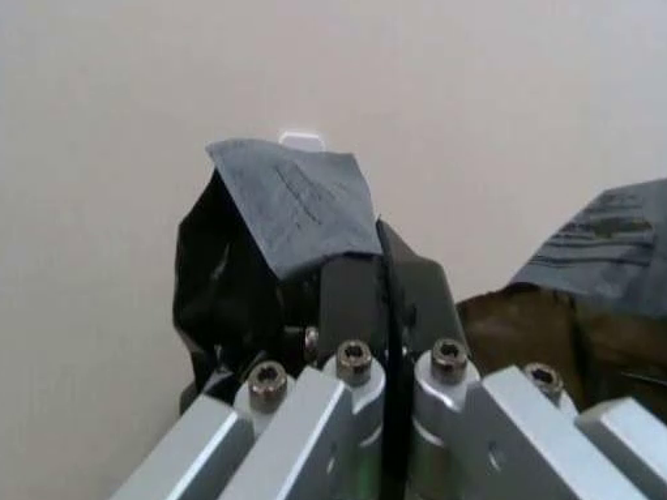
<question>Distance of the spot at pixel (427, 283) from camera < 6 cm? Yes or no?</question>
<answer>no</answer>
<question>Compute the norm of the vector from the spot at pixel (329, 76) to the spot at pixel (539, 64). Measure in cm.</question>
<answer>34.6</answer>
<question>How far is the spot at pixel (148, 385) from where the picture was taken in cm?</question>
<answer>36.1</answer>
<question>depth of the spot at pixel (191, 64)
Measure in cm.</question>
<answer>38.2</answer>
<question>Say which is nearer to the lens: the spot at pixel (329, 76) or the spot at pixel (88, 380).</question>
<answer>spot at pixel (88, 380)</answer>
